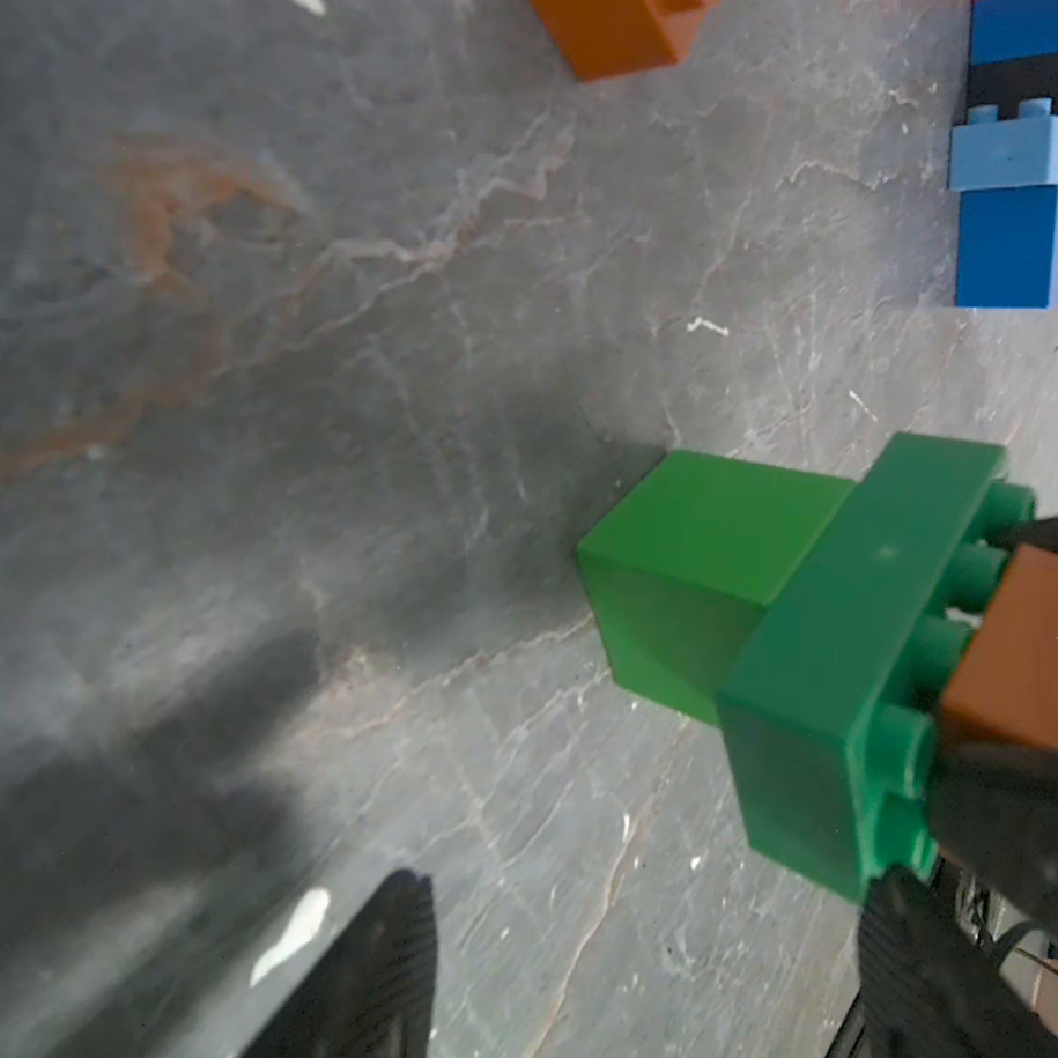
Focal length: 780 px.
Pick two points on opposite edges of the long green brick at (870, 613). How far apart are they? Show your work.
Actual size: about 6.8 cm
Edges: (797, 871), (921, 435)
Size in pixels = sqrt((921 - 797)^2 + (871 - 435)^2) = 453 px
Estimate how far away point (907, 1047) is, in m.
0.08
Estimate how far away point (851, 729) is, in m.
0.09
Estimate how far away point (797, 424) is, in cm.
19.6
